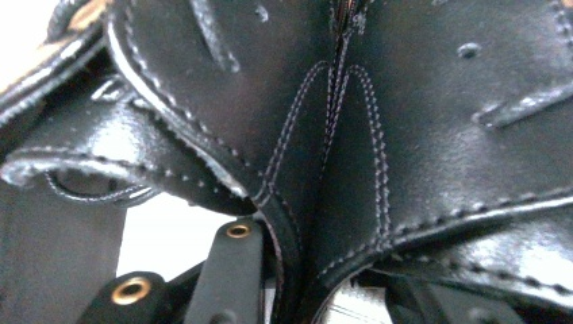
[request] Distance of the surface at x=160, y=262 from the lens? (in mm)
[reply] 150
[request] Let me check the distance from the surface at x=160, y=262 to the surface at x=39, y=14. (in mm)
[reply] 157
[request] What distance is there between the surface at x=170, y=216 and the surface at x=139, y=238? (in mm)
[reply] 20
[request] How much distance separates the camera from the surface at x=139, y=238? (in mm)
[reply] 152
